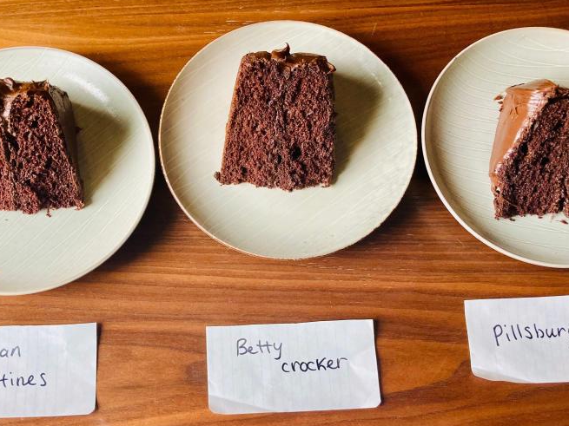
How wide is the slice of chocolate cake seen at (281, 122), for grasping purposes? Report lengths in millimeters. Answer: Approximately 70mm.
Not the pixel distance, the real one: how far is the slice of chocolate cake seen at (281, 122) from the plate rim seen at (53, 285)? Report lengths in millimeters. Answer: Approximately 179mm.
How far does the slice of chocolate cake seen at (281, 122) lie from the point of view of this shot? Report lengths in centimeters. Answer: Approximately 49.7cm.
